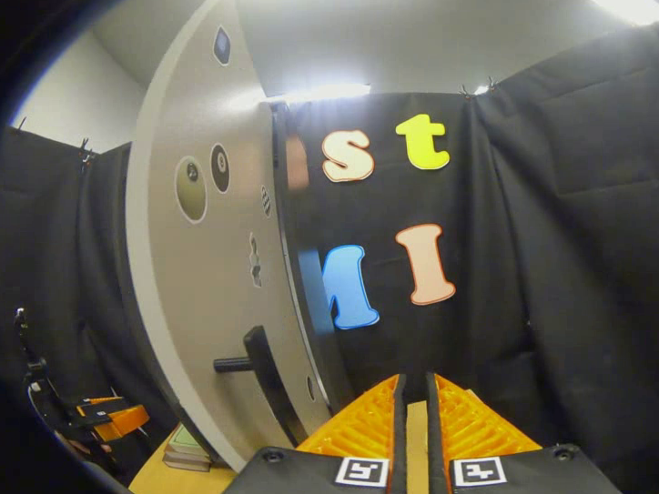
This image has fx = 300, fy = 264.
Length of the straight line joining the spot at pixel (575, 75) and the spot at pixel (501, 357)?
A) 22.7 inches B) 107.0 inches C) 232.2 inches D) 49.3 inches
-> D
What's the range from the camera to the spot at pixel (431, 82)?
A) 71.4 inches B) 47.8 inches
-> B
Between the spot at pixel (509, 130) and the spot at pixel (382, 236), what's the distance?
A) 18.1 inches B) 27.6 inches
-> B
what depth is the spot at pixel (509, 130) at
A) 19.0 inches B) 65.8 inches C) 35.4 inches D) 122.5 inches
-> C
